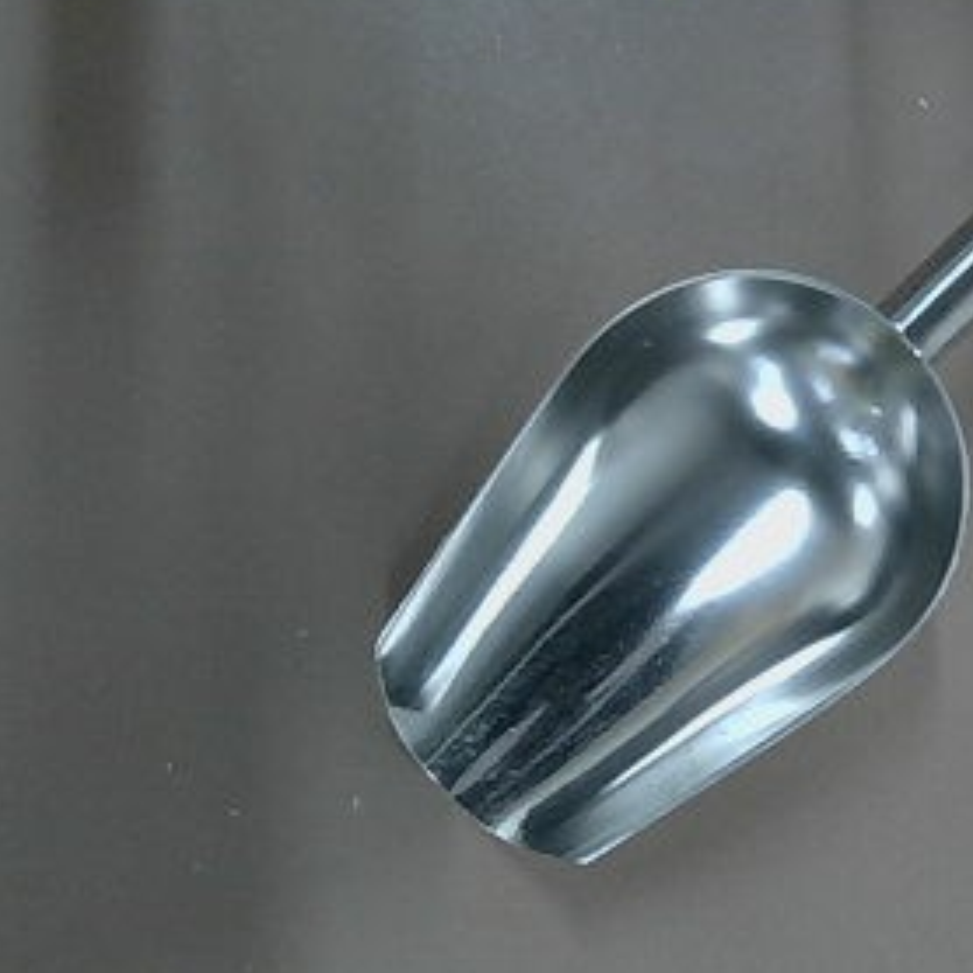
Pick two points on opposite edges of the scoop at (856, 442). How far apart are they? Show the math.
Actual size ≈ 8.7 cm
Endpoints: (668, 288), (964, 530)
Size in pixels = √((964 - 668)² + (530 - 288)²) = 382 px
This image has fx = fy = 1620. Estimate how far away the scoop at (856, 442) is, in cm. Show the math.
Distance from the camera = focal length × actual size / size in pixels = 1620 × 8.7 / 382 = 36.9 cm
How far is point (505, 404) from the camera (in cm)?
39.5
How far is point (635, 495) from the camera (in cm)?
36.7
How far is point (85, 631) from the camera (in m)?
0.380
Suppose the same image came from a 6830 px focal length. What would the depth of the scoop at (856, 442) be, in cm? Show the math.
Distance from the camera = focal length × actual size / size in pixels = 6830 × 8.7 / 382 = 155.6 cm
